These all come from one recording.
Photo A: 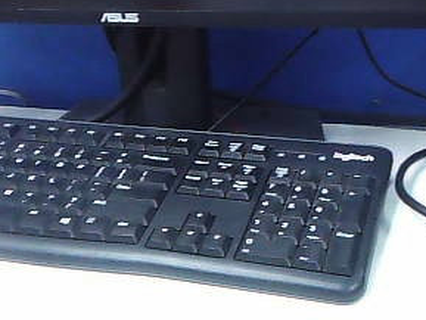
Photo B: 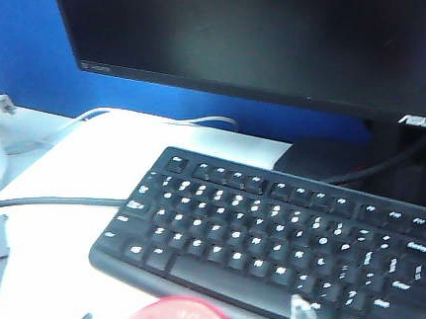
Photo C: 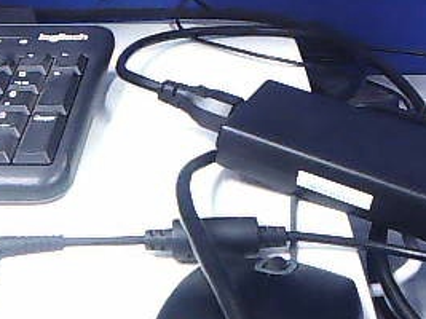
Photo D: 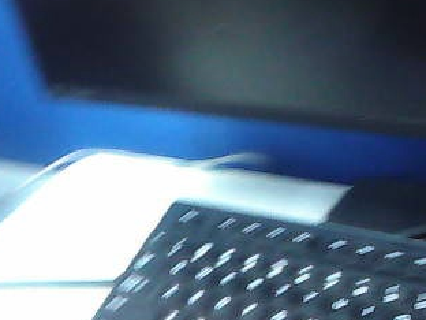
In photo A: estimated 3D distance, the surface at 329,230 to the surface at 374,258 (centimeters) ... 3.8
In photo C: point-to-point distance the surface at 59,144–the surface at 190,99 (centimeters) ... 7.2
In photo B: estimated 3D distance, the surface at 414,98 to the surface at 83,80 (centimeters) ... 47.6
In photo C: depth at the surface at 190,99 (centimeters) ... 37.3
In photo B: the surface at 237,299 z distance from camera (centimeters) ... 35.2
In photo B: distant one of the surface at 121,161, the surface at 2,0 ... surface at 2,0
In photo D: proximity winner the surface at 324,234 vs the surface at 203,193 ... surface at 324,234
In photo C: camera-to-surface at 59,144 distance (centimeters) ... 34.7
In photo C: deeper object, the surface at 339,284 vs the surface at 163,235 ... surface at 163,235
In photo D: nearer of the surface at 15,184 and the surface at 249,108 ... surface at 249,108
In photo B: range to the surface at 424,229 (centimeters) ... 36.7
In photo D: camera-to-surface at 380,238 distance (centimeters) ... 41.0
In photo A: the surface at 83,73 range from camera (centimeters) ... 69.9
